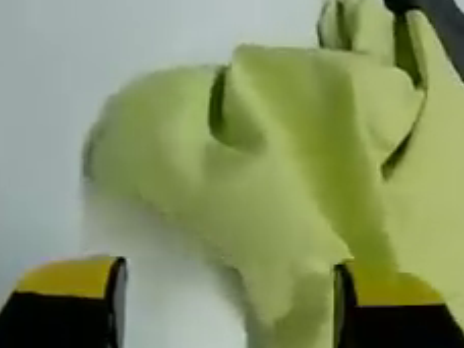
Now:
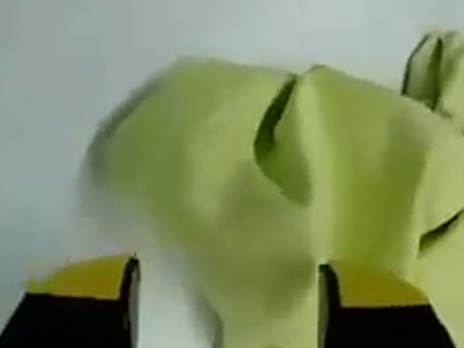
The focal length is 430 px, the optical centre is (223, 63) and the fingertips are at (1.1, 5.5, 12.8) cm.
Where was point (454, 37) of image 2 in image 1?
out of view
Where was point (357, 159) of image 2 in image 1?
[297, 112]
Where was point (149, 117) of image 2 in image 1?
[120, 129]
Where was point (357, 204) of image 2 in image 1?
[311, 147]
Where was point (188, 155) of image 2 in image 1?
[161, 151]
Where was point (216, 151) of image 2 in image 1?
[182, 142]
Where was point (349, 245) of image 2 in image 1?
[317, 184]
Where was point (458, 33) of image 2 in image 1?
out of view
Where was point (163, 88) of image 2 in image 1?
[123, 105]
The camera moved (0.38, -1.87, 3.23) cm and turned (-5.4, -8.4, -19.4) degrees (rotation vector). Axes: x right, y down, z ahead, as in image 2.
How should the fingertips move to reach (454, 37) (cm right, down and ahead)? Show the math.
In image 1: out of view, so can't triangulate
Depth ≈ 23.8 cm
Right of the camera ≈ 14.3 cm
Down from the camera ≈ -1.6 cm
From the fingertips = (right, down, depth) − fingertips = (14.3, -1.6, 23.8) − (1.1, 5.5, 12.8) = (13.2, -7.1, 11.0) cm
Between the fingers? no
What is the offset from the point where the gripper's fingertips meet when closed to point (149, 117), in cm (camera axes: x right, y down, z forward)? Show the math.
In image 1: (120, 129)
Lens distortion: small
Without the rotation = (120, 129) rotated by (5.4, 8.4, 19.4) degrees = (175, 61)
Shift in y = 61 − 117 = -56 px
Pixels from centre = 61 − 63 = -2 px
Depth = (focal length × move down − pixels from centre × move ahead) / shift = (430 × (-1.87) − (-2) × 3.23) / (-56) = (-804.1 − (-6.46)) / (-56) = -797.64 / (-56) = 14.2 cm
Right of the camera = (x − centre x) × depth / focal length = (149 − 223) × 14.2 / 430 = -2.4 cm
Down from the camera = (y − centre y) × depth / focal length = (117 − 63) × 14.2 / 430 = 1.8 cm
From the fingertips = (right, down, depth) − fingertips = (-2.4, 1.8, 14.2) − (1.1, 5.5, 12.8) = (-3.5, -3.7, 1.4) cm
Between the fingers? no
